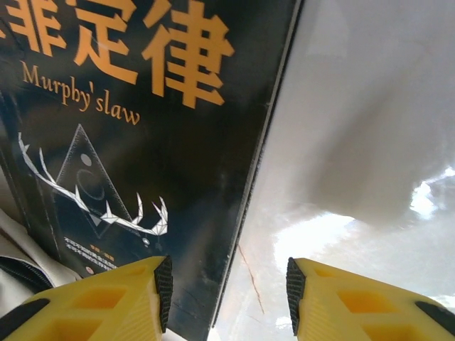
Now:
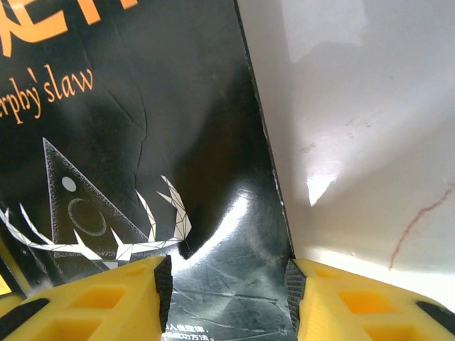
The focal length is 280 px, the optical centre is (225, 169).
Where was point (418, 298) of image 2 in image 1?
on the gripper
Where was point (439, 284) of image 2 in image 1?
[269, 263]
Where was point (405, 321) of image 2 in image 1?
on the gripper
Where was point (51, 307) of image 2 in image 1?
on the gripper
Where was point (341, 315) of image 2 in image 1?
on the gripper
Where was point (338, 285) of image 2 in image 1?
on the gripper
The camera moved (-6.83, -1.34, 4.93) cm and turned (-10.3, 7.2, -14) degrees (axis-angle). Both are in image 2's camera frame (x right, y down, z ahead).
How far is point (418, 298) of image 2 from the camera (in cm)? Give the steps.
In image 1: it moves with the camera, so can't triangulate
Depth ≈ 6.4 cm
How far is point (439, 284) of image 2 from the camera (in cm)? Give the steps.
In image 1: (269, 263)
Lens distortion: small
Without the rotation = (269, 263) rotated by (10.3, -7.2, 14) degrees = (216, 213)
Shift in x = 216 - 439 = -223 px
Pixels from centre = 216 - 225 = -9 px
Depth = (focal length × move right - pixels from centre × move ahead) / shift = (280 × (-6.83) - (-9) × 4.93) / (-223) = (-1912.4 - (-44.37)) / (-223) = -1868.03 / (-223) = 8.4 cm
